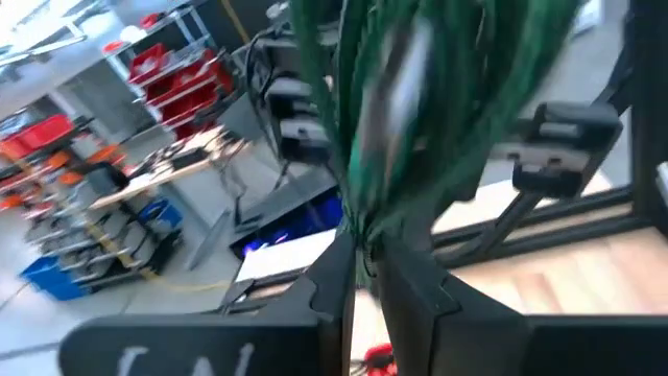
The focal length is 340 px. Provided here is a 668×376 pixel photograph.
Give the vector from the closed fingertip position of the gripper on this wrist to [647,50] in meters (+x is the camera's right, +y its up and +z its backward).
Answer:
(0.306, 0.162, -0.231)

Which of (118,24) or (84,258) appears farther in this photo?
(118,24)

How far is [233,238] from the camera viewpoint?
131.8 centimetres

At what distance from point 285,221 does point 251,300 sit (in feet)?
2.010

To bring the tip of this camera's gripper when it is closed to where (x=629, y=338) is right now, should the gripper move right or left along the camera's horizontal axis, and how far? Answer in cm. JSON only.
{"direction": "right", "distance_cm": 2.1}

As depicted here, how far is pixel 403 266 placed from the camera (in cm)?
8.0

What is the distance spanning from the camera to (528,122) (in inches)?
6.82

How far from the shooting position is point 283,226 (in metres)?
1.306

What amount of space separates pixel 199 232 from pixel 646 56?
3.115 m

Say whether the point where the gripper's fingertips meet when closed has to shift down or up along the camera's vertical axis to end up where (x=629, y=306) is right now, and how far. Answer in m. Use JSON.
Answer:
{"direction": "down", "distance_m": 0.119}

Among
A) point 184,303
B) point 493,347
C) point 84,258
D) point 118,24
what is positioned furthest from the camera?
point 118,24

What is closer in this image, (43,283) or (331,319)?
(331,319)

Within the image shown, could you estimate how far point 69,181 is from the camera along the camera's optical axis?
2.426m

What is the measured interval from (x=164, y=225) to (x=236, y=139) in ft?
5.279

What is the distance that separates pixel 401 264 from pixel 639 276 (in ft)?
1.675

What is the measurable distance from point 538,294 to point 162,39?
564.2 cm

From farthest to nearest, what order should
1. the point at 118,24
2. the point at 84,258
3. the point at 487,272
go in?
the point at 118,24, the point at 84,258, the point at 487,272

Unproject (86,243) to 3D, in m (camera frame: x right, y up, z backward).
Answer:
(-2.029, -0.423, -2.708)

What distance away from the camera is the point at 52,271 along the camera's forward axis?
3.026 meters

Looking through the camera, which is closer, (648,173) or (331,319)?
(331,319)

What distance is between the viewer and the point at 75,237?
2723mm

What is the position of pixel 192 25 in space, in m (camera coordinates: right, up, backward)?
(-2.015, 2.318, -4.686)

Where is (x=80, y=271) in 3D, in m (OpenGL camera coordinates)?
(-2.288, -0.710, -2.990)

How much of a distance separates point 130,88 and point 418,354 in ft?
19.664

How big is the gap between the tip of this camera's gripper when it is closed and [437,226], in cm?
56.7

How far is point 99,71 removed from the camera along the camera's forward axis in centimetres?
466.8

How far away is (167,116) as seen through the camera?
16.709ft
